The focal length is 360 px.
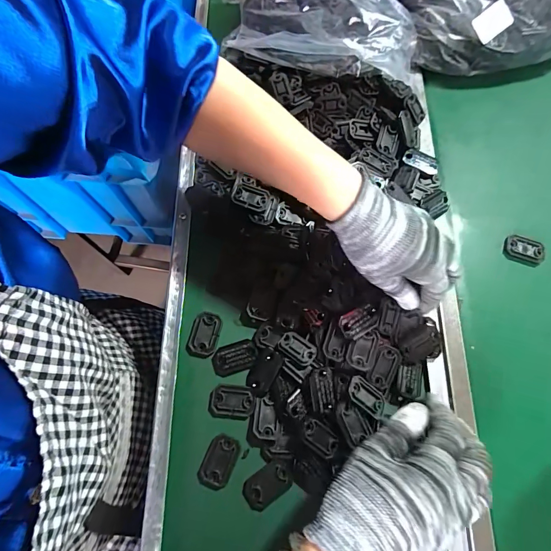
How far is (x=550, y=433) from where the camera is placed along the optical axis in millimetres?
351

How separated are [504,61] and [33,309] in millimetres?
583

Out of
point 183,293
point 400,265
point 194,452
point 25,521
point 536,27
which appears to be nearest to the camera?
point 25,521

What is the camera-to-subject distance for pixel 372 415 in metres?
0.325

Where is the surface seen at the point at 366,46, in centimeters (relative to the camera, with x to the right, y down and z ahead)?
(9.6, -24.0, 37.2)

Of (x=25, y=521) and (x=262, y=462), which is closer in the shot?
(x=25, y=521)

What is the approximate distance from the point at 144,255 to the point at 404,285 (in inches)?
35.01

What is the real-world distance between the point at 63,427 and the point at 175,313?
16.7 cm

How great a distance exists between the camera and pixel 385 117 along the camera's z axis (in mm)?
410

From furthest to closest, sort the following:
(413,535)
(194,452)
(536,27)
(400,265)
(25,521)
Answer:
(536,27) → (194,452) → (400,265) → (413,535) → (25,521)

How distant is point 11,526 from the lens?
188 millimetres

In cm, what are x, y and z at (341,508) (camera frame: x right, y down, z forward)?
(4.3, 15.2, 23.3)

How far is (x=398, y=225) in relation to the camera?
0.941ft

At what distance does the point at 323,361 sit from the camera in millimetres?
342

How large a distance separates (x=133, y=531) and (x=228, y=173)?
41.8 centimetres

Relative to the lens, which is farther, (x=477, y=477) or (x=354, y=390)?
(x=354, y=390)

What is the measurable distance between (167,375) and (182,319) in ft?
0.187

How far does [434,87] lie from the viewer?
478 millimetres

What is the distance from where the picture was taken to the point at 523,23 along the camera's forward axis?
1.380 ft

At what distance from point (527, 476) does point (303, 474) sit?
0.212 meters

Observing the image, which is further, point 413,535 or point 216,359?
point 216,359

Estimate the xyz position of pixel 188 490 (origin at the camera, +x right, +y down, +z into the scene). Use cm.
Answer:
(-7.8, 19.2, 31.9)

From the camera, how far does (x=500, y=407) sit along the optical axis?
35.7cm
